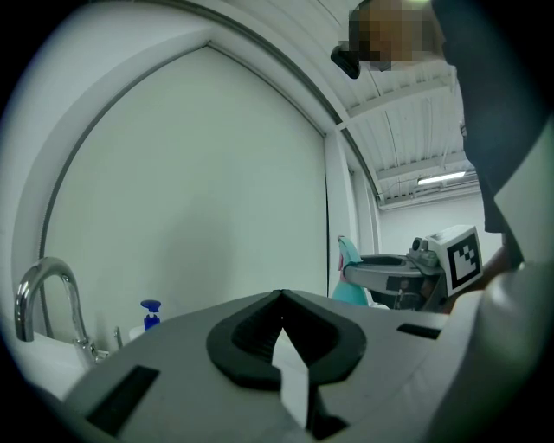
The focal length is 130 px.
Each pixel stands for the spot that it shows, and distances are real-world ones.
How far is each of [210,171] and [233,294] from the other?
486mm

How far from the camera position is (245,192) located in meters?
0.557

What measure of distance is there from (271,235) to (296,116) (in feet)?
3.784

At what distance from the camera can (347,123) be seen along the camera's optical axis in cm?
123.3

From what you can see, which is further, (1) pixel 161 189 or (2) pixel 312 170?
(2) pixel 312 170

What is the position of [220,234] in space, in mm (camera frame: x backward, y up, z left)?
(-458, -44, 215)

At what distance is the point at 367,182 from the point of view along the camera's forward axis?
216.3 cm

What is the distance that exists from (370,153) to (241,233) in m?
2.467

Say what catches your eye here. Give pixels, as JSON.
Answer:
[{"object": "spray bottle", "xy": [348, 260]}]

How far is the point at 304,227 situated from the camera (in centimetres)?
82.0

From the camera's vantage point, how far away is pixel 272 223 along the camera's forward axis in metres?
0.639

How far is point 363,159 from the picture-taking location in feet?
5.793

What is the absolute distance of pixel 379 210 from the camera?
10.785ft

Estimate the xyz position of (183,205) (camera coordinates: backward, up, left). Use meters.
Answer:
(-0.381, 0.057, 0.317)

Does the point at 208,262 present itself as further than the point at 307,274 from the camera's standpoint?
No

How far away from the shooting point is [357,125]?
1.379 meters

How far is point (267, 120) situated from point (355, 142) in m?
1.427

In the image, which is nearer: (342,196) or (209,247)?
(209,247)
